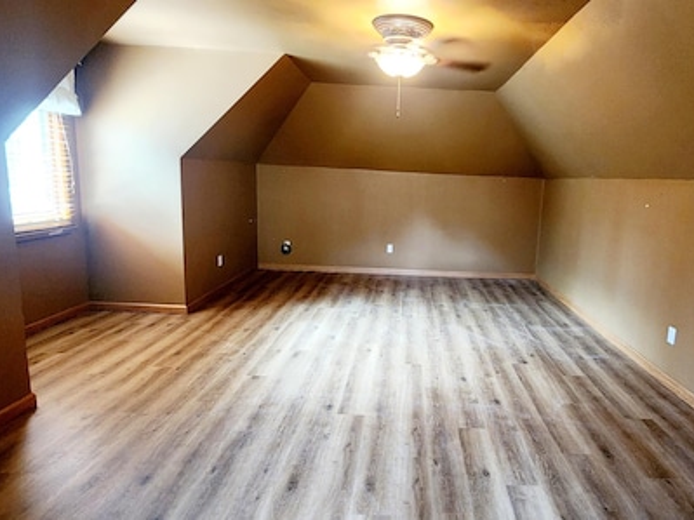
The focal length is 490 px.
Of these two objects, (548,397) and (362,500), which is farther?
(548,397)

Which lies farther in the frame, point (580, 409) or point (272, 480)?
point (580, 409)

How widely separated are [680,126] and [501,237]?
382 centimetres

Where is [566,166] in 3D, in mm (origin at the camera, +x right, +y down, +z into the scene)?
(2220, -953, 4701)

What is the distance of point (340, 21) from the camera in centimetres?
295

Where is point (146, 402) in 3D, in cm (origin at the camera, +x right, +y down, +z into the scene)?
(-106, 77, 288)

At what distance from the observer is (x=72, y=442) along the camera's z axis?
8.22 ft

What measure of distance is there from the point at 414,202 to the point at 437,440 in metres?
4.29

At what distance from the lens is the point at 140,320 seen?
444cm

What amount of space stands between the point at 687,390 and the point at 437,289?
3.17 metres

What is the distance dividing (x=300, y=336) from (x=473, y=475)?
2133mm

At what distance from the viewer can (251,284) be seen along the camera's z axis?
5.85 meters

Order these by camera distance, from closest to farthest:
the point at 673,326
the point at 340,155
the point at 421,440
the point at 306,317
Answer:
the point at 421,440 < the point at 673,326 < the point at 306,317 < the point at 340,155

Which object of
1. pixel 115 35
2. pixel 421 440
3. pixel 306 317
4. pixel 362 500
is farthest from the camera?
pixel 306 317

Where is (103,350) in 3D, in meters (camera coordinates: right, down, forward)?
(-1.64, 0.62, 3.72)

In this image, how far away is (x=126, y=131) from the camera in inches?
170

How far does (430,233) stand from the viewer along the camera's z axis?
20.7ft

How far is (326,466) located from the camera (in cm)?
219

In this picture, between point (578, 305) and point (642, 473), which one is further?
point (578, 305)

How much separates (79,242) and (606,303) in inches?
177

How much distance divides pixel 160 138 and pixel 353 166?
2.53 m

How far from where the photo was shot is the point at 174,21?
3292 mm

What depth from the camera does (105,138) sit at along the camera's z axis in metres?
4.37
